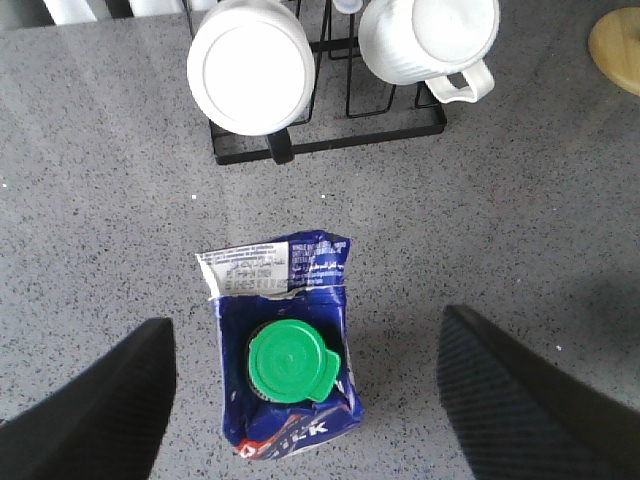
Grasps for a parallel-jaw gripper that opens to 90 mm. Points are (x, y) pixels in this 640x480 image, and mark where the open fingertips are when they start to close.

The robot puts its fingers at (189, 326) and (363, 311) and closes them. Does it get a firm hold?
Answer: Yes

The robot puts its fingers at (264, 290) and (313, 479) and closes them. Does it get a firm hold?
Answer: No

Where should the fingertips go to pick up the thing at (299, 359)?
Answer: [[197, 363], [368, 326]]

